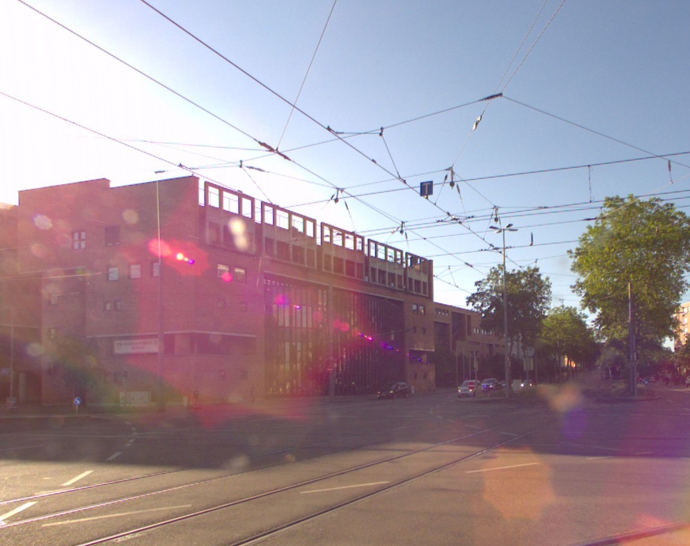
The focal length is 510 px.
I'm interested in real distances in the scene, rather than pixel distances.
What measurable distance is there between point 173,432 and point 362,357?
40.3 m

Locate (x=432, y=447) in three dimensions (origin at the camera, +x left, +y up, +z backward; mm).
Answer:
(-2130, -4131, -11729)

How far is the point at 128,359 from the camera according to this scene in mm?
56225

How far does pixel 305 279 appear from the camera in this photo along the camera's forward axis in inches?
2320

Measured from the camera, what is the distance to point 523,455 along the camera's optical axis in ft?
32.0

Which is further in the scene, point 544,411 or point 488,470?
point 544,411

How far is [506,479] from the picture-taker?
7.35 metres

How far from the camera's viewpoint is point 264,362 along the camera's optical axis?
5276 cm

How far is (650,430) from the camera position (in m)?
13.0

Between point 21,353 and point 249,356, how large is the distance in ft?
88.6

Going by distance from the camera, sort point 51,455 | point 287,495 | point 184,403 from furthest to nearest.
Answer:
point 184,403 → point 51,455 → point 287,495

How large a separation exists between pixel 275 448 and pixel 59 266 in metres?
49.2

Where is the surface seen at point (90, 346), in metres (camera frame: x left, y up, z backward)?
(20.12, -6.26, -45.62)

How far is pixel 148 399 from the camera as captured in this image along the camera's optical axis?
48.3 m

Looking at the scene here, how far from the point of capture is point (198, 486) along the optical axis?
8573 mm

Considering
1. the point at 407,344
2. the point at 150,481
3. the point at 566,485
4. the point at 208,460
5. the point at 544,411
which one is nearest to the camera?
the point at 566,485

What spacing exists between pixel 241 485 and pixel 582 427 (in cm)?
1154

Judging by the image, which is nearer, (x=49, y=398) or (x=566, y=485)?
(x=566, y=485)

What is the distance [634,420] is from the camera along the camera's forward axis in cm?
1621

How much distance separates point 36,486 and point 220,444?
5.77 metres

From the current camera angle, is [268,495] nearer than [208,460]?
Yes

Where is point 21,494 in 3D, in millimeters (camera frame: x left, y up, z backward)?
(5095, -3547, -8786)

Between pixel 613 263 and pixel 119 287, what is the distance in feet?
149
